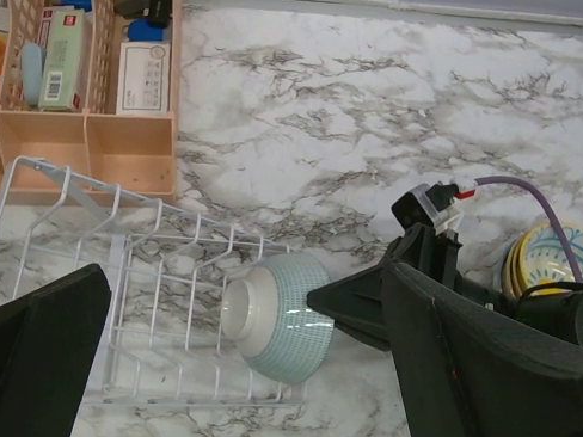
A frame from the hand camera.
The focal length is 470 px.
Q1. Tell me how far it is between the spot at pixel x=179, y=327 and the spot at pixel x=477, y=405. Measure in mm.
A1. I'd say 428 millimeters.

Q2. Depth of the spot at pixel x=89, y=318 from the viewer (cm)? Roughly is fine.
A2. That's 13 centimeters.

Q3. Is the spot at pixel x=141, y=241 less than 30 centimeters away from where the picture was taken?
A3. no

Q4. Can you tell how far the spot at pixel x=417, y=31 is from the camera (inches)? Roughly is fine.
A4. Roughly 26 inches from the viewpoint.

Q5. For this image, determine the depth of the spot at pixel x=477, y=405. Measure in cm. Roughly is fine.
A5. About 8 centimeters.

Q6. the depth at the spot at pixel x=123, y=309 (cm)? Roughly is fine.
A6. It's about 47 centimeters away.

